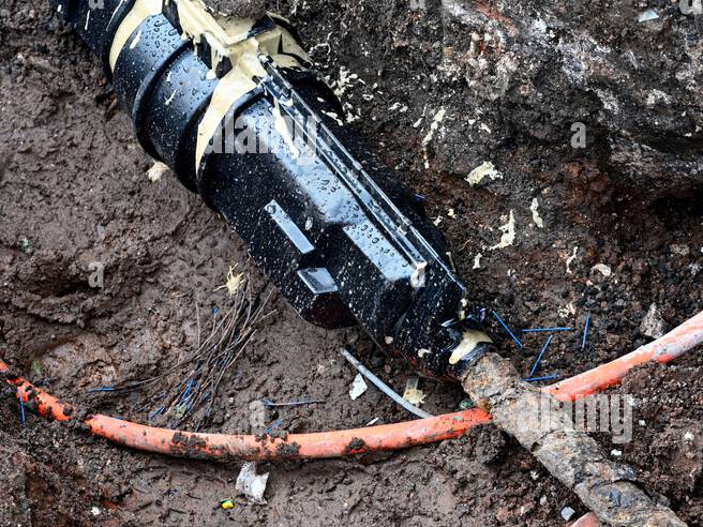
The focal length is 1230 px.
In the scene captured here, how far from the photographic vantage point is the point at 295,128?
10.2ft

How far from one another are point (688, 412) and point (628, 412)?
138 millimetres

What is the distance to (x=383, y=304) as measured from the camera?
9.85 ft

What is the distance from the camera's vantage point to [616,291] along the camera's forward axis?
321 centimetres

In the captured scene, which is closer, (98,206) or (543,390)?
(543,390)

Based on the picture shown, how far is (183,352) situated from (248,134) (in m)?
0.68

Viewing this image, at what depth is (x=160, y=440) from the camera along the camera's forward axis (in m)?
3.21

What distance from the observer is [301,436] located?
316 centimetres

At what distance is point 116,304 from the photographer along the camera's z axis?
3526 mm

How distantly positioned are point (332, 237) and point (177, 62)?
0.65m

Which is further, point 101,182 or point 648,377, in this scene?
point 101,182

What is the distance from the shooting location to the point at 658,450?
2.96 meters

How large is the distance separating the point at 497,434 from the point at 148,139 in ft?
4.05

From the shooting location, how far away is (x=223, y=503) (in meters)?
3.20

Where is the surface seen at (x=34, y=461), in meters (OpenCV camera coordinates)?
(-0.78, 0.49, 3.01)

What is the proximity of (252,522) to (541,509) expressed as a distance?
72 cm

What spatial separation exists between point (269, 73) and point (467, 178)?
59 cm

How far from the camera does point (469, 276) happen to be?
3298 millimetres

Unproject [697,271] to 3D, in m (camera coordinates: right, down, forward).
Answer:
(0.87, 0.02, 3.20)

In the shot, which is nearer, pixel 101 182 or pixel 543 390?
pixel 543 390

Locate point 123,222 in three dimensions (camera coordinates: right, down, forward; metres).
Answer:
(-0.67, -0.12, 3.56)
